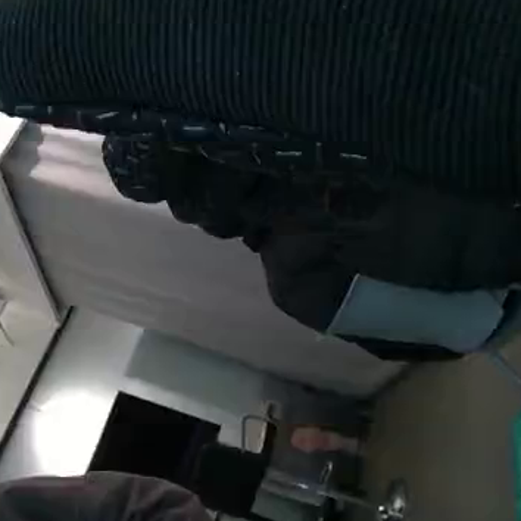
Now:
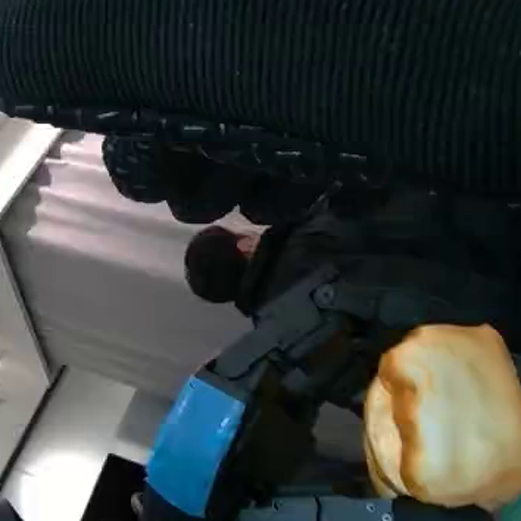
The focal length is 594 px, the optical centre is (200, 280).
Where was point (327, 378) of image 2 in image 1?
moved
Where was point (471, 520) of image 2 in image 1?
moved
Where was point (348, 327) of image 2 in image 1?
moved
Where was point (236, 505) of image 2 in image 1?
moved
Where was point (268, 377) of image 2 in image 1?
moved
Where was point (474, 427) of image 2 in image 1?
moved
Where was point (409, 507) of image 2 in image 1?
moved
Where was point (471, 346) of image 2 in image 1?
moved
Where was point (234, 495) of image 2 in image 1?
moved
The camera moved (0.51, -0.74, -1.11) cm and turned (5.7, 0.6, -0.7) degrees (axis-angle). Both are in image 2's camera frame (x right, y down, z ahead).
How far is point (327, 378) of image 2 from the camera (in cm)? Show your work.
Match in image 1: it moved, so can't triangulate
Depth ≈ 23.6 cm
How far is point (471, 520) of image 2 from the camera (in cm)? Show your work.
Match in image 1: it moved, so can't triangulate
Depth ≈ 18.9 cm
